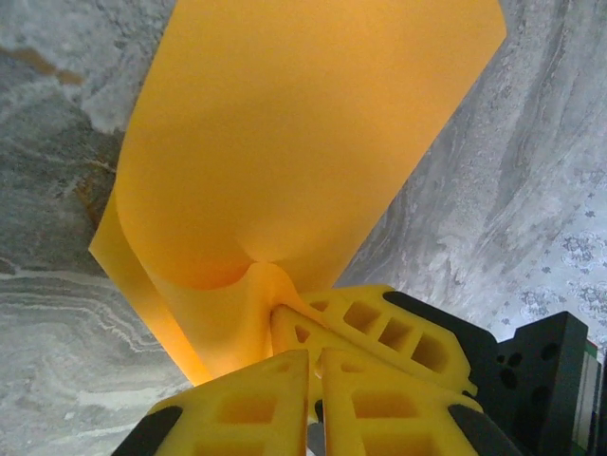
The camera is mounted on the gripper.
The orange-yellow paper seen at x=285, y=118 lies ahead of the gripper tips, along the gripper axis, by 2 centimetres.
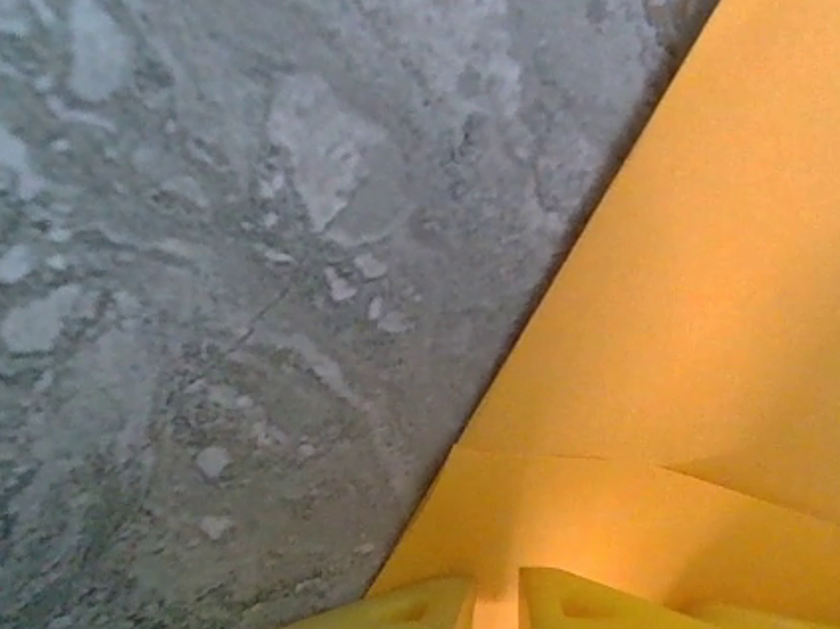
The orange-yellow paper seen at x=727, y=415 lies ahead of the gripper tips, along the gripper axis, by 2 centimetres.
